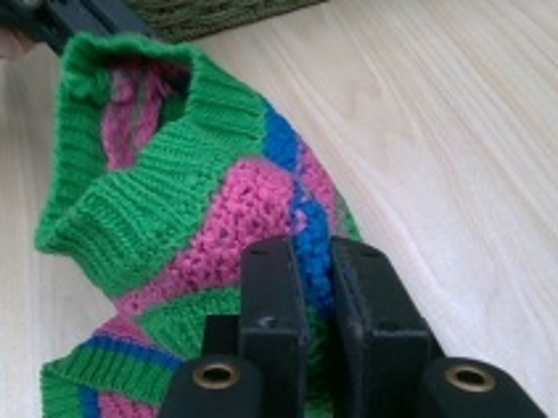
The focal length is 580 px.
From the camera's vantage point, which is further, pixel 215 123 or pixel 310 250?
pixel 215 123

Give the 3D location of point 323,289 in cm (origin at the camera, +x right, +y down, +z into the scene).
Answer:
(0.8, 1.5, 10.4)

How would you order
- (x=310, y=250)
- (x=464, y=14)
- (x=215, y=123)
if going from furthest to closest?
(x=464, y=14) > (x=215, y=123) > (x=310, y=250)

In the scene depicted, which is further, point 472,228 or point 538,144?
point 538,144

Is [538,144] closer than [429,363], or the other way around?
[429,363]

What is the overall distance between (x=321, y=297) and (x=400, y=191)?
19.7cm

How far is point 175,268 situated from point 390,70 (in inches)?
10.03

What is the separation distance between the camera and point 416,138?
1.018 ft

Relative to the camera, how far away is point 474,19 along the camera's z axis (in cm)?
36.5

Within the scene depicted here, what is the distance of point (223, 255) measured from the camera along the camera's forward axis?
0.397ft

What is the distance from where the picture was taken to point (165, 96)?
0.191 m

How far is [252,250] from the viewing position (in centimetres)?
10.4

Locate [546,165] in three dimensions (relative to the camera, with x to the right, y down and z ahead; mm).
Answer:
(132, -21, 293)

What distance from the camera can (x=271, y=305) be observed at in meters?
0.080

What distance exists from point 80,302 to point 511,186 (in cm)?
21.5

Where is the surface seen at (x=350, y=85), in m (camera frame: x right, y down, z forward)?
(0.041, -0.071, 0.338)

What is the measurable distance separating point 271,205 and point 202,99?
0.044 meters

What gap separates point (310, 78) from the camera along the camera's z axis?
1.134 ft

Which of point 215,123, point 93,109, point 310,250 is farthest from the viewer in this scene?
point 93,109

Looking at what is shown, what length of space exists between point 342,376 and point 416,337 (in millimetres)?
18

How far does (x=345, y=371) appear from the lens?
85 mm

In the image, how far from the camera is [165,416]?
0.201 feet

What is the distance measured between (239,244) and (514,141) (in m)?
0.228
